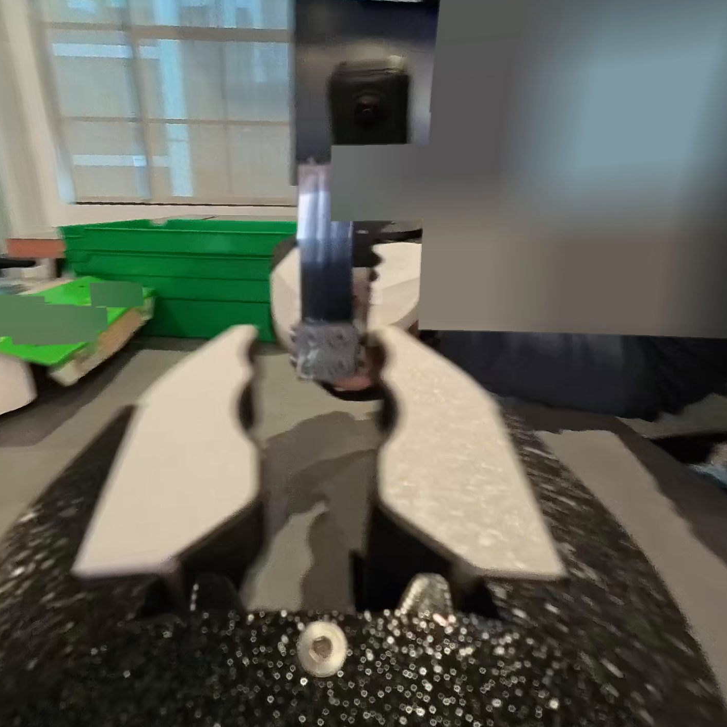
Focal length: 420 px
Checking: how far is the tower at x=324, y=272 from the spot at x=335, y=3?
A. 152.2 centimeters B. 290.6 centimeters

B

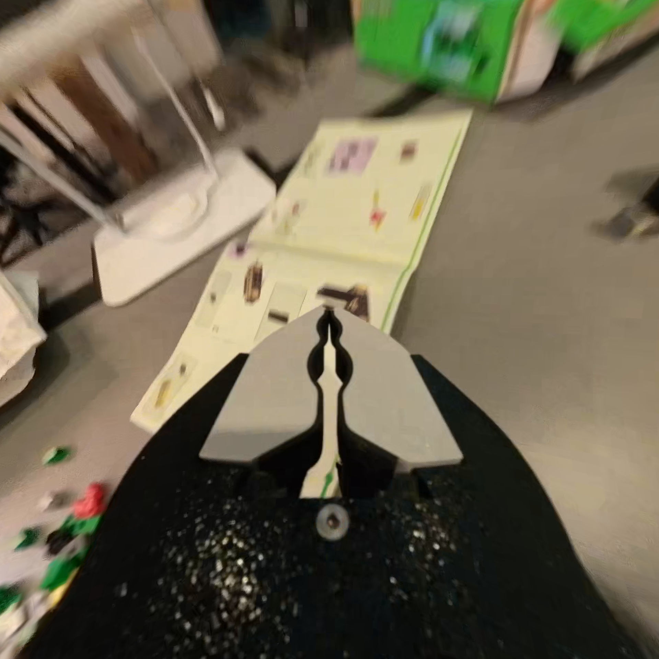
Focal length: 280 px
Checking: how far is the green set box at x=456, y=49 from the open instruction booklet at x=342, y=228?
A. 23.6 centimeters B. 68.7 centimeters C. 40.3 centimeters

A

